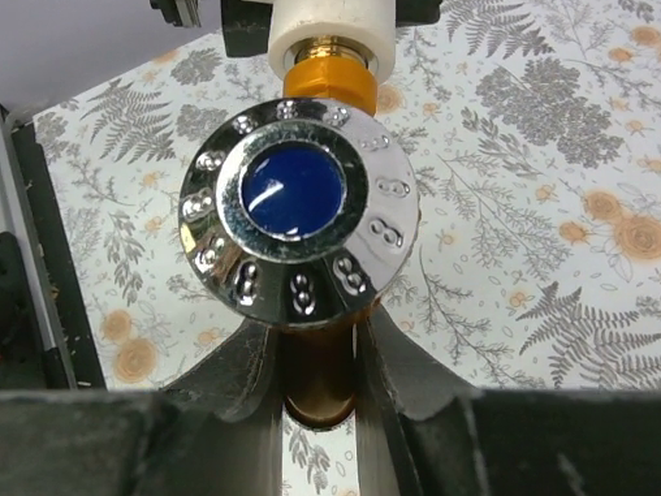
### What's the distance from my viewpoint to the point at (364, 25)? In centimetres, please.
13.7 centimetres

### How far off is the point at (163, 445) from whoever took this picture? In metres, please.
0.039 metres

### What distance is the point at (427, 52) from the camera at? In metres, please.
0.560 metres

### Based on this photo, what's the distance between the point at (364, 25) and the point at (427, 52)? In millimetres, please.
461 millimetres

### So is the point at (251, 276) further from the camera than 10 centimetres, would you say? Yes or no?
no

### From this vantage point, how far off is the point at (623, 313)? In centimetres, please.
40.6 centimetres

